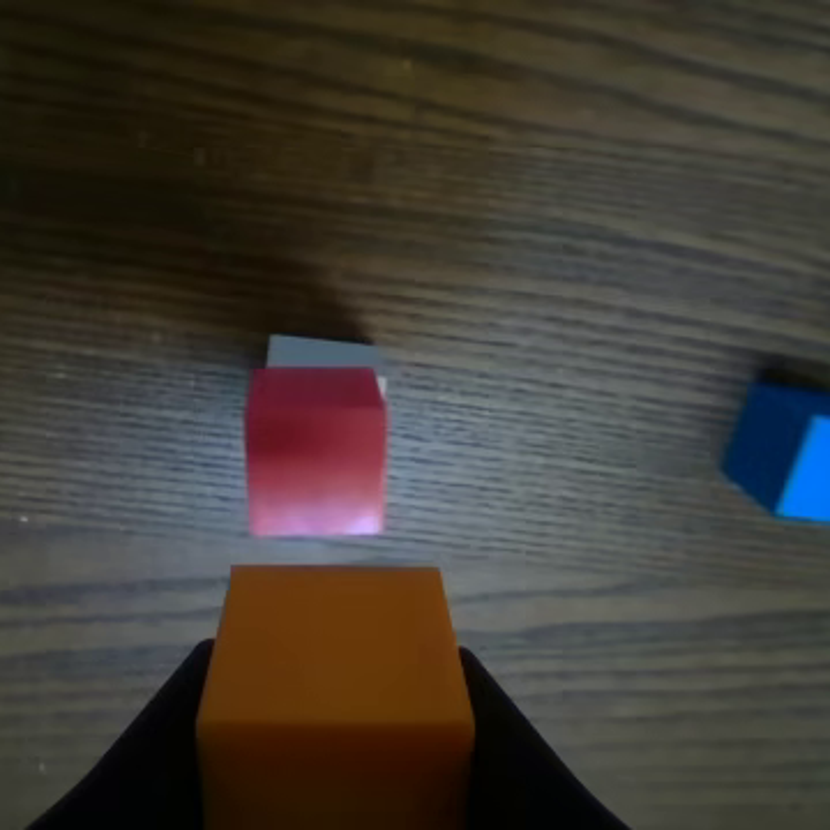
If y increases upward from the bottom of the image, is the y of the red cube located at x=317, y=450 minus the y of the orange cube located at x=335, y=669 positive or negative?
Positive.
Seen from behind a backlit sign showing this photo, does the blue cube located at x=821, y=453 appear to the left or right of the orange cube located at x=335, y=669?
Left.
If this image were projected onto a thin screen and watched from in front of the screen, would the red cube located at x=317, y=450 appear to the right or left of the blue cube located at x=821, y=453?
Left.
Rebuilding this photo as paper cutout layers, should the orange cube located at x=335, y=669 be placed in front of the blue cube located at x=821, y=453?
Yes.
Which of the orange cube located at x=335, y=669 or the blue cube located at x=821, y=453 leaves more empty space between itself and the top of the image?
The orange cube.
